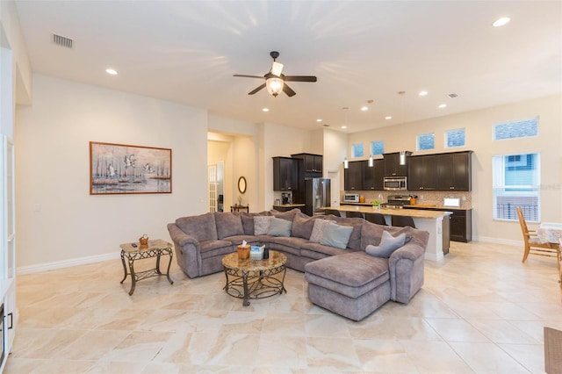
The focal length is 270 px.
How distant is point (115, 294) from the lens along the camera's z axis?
357 centimetres

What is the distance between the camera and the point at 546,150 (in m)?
5.81

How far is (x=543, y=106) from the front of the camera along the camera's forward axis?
19.1ft

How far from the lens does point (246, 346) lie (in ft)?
7.94

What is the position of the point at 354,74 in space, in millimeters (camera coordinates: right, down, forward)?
(1252, -1926, 4527)

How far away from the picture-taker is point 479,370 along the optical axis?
209 cm

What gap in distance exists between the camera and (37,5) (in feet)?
9.24

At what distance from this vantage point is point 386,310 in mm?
3088

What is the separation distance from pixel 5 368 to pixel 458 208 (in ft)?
27.0

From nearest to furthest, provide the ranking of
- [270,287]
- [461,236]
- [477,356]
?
[477,356], [270,287], [461,236]

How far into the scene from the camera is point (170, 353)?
2332mm

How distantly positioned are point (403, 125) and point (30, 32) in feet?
27.6

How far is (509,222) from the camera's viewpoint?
20.7 feet

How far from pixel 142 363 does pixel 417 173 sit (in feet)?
25.0

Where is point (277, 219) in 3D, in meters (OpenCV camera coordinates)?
(-0.06, 0.65, 5.20)

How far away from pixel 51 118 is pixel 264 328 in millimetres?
5049

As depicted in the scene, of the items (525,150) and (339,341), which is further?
(525,150)

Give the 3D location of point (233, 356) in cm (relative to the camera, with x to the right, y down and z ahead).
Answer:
(-41, 146, 228)

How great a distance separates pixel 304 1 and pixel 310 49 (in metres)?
0.97

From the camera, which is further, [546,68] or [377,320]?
[546,68]

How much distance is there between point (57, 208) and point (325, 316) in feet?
16.0

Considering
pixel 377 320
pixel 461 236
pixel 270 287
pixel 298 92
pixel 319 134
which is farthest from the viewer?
pixel 319 134

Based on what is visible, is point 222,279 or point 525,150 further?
point 525,150
